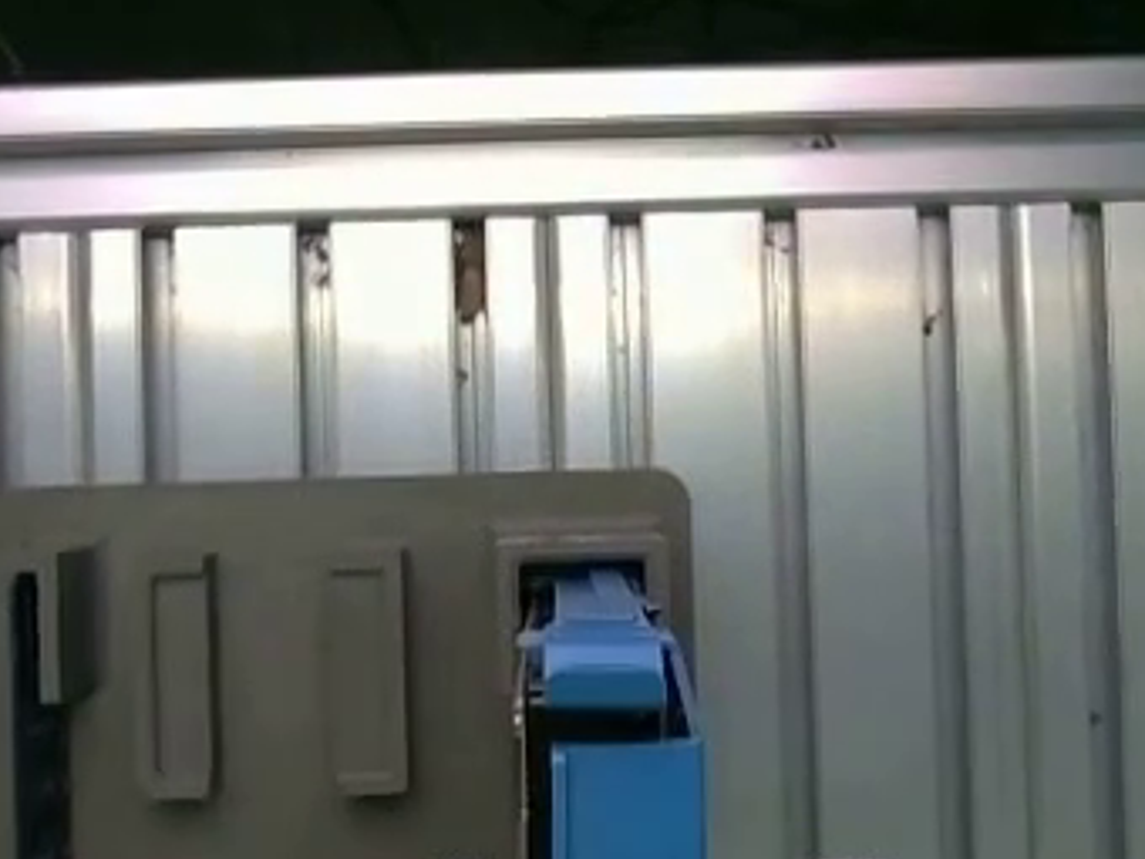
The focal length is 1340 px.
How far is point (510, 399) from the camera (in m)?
0.342
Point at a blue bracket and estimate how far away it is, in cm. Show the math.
Location: (614, 685)
Opposite edges: (549, 765), (703, 749)
Span in the image = √((703 − 549)² + (765 − 749)²) = 155 px
Real span ≈ 2.1 cm
Distance = focal length × real span ÷ span in the image = 1340 × 2.1 ÷ 155 = 18.2 cm
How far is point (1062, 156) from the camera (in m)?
0.345
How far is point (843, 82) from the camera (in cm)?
34.4
